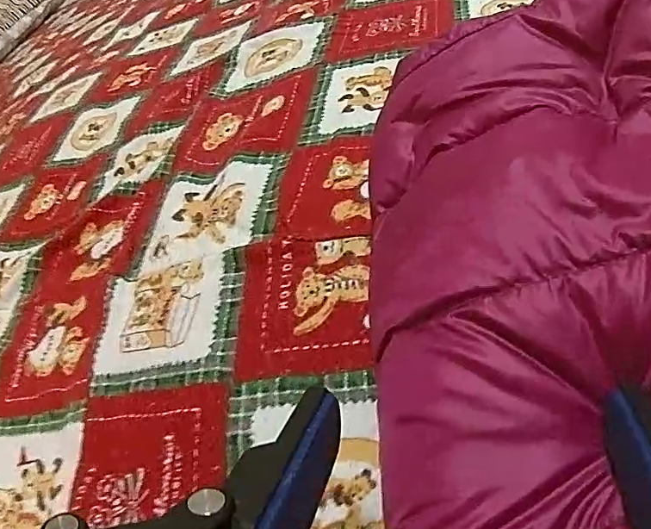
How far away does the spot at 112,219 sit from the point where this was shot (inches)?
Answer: 12.9
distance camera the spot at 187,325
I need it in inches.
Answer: 9.2
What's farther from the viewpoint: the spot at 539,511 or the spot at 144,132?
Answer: spot at 144,132
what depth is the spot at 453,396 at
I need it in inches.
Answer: 4.7
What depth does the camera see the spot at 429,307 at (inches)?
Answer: 5.3
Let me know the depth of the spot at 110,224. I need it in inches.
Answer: 12.7
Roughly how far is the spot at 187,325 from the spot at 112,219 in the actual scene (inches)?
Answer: 5.3
